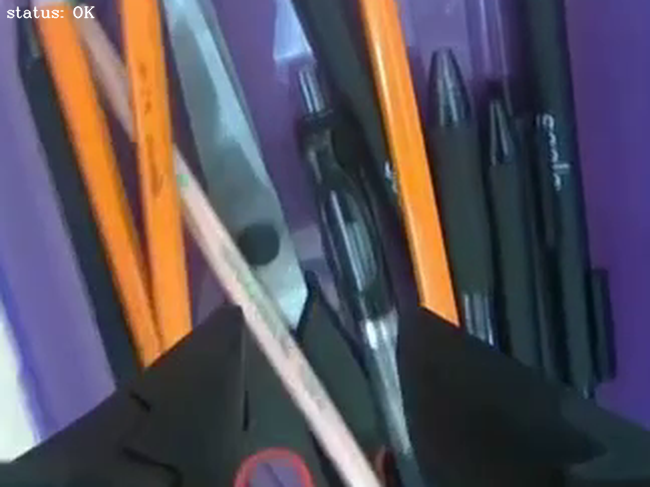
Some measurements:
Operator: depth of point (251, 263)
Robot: Close to 152 mm.
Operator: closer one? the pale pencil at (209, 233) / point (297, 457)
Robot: Should be the pale pencil at (209, 233).
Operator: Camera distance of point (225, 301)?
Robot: 155 mm or so.
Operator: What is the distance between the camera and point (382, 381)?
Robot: I'd say 157 mm.
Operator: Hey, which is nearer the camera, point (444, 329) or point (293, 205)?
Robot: Should be point (444, 329).
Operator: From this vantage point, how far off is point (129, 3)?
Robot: Roughly 124 mm.
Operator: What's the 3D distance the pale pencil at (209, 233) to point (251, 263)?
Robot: They're about 13 mm apart.
